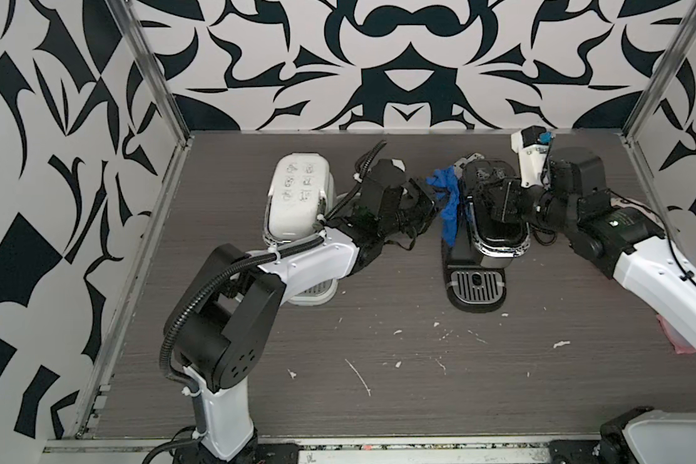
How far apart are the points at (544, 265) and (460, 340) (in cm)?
24.8
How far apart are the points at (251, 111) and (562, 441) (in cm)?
96.9
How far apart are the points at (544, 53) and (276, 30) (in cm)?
60.8
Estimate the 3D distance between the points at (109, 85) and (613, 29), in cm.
106.7
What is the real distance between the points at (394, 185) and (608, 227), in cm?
29.3
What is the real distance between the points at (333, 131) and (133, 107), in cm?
46.8
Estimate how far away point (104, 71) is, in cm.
93.9
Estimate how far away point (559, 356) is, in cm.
86.9
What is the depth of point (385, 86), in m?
1.148
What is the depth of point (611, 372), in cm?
85.1
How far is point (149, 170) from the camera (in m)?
1.122
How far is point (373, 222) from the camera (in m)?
0.707
